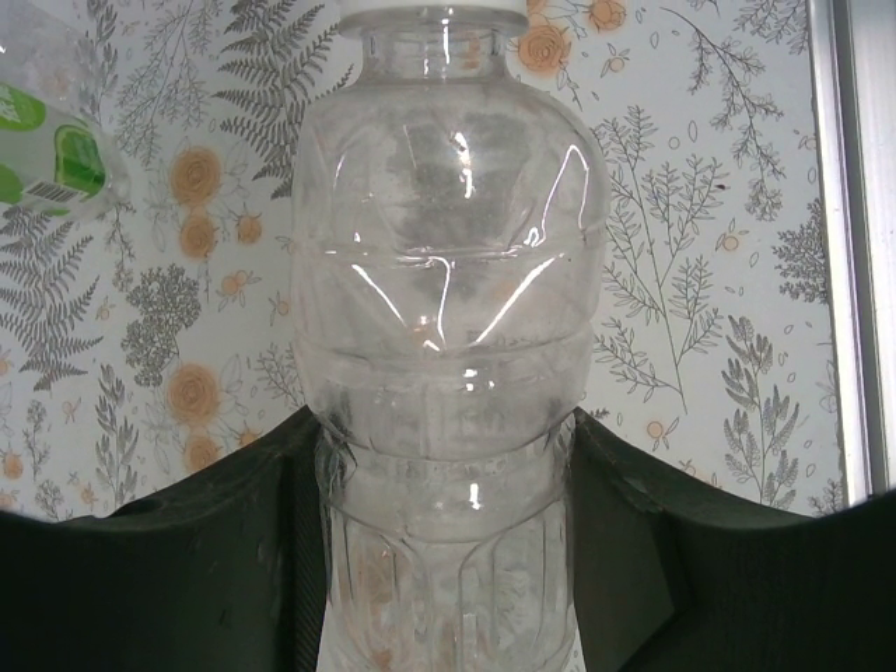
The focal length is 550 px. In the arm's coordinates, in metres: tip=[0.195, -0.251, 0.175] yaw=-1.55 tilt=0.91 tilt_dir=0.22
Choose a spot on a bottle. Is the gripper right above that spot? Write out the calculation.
Bottle: pixel (452, 188)
Where the gripper would land: (447, 406)
Gap right in the picture ≈ 0.018 m
Gap up in the picture ≈ 0.042 m
Picture right, in the arm's axes = (cos(yaw), sin(yaw)) = (cos(-1.55), sin(-1.55)) = (0.021, -1.000)
Picture up, in the arm's axes = (-sin(yaw), cos(yaw)) = (1.000, 0.021)
Move = gap right · picture right + gap up · picture up = 0.018 · (0.021, -1.000) + 0.042 · (1.000, 0.021) = (0.042, -0.017) m
Target = tip + move = (0.195, -0.251) + (0.042, -0.017) = (0.237, -0.268) m
Distance to move = √(0.042² + (-0.017)²) = 0.045 m
Lined up (within 0.02 m)? 0.045 ≥ 0.02, so no
